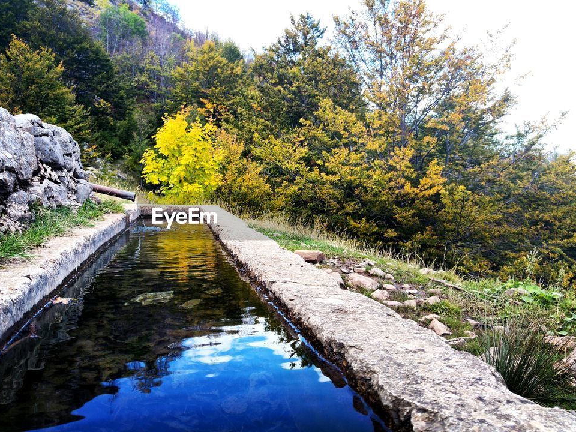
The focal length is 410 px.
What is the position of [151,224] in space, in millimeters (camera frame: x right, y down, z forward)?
(-3734, 238, 10986)

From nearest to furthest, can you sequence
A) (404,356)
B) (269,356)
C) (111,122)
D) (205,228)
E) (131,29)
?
(404,356) → (269,356) → (205,228) → (111,122) → (131,29)

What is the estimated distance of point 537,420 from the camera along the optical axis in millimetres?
1656

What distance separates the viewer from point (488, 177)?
49.9 ft

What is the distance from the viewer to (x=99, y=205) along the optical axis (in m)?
9.23

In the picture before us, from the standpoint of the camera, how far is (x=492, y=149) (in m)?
19.8

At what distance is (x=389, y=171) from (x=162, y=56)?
118 feet

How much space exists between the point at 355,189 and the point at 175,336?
12584 mm

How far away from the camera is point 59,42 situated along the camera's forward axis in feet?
89.0

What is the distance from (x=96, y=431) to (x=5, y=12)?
36356 mm

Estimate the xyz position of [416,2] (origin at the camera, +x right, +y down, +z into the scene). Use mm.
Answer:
(4353, -7319, 14608)

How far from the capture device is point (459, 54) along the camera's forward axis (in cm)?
1480

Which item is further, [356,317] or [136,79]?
[136,79]

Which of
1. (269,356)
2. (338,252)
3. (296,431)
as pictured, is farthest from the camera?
(338,252)

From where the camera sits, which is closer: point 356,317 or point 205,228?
point 356,317

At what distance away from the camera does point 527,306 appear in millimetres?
3945

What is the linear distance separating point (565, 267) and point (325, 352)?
48.8 ft

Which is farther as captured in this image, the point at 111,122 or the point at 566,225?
the point at 111,122

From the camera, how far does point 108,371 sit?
2.34 metres

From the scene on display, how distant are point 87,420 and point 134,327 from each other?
4.15 ft

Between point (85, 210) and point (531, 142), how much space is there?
14.7 metres

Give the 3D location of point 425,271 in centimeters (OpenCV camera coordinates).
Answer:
(195, 80, 612)

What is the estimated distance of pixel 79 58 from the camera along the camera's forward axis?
28.2 m
